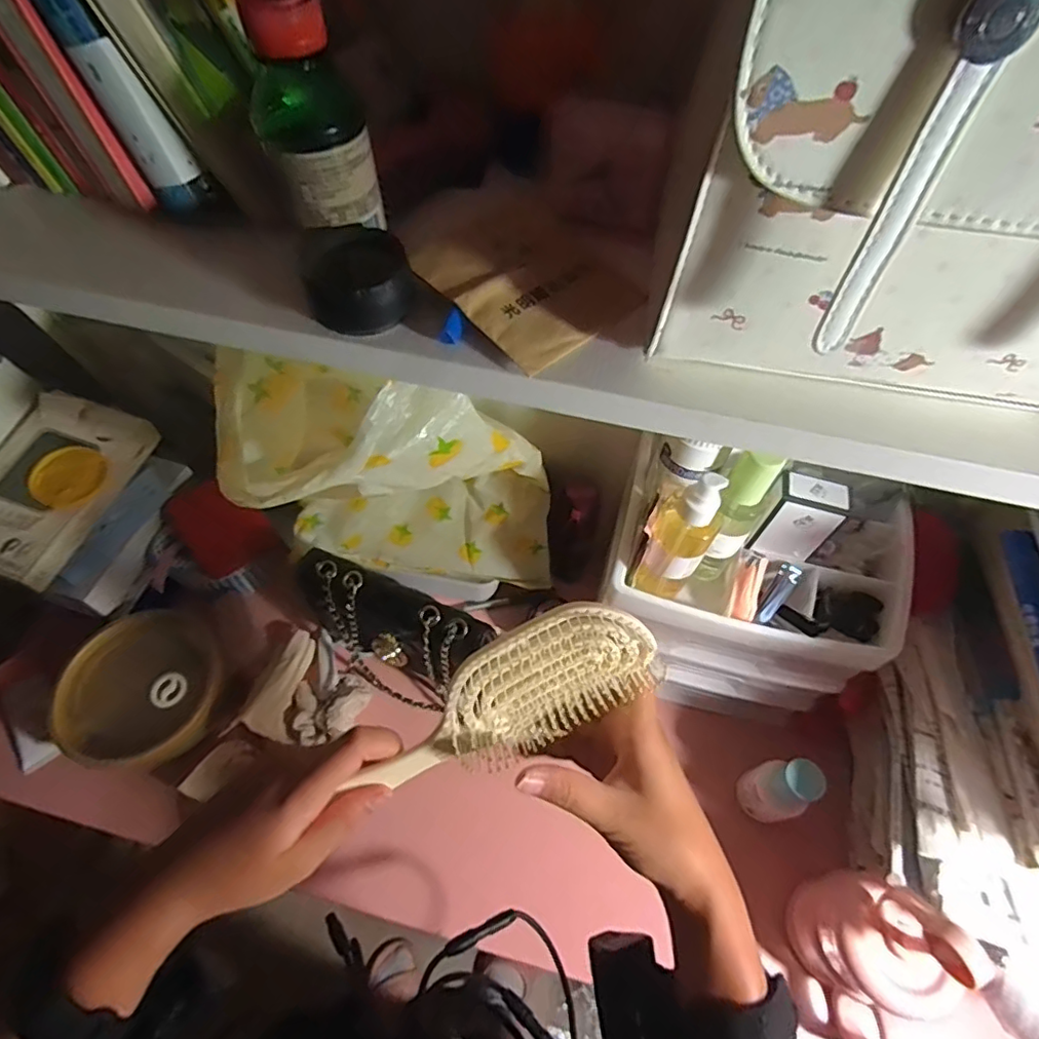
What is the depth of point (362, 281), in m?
0.238
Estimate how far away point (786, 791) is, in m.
0.546
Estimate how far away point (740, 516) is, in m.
0.442
